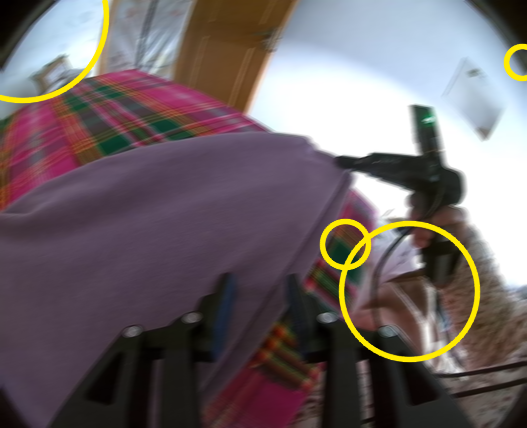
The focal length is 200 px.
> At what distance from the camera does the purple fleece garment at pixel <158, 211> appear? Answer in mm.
129mm
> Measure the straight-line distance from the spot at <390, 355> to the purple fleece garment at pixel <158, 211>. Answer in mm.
153mm
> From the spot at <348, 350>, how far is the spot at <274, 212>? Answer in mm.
128mm
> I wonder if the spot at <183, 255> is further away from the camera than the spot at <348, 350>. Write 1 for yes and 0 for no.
1
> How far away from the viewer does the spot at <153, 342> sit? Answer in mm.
63mm
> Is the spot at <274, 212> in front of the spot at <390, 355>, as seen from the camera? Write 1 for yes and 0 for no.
0
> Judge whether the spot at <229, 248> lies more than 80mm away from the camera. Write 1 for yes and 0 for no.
1
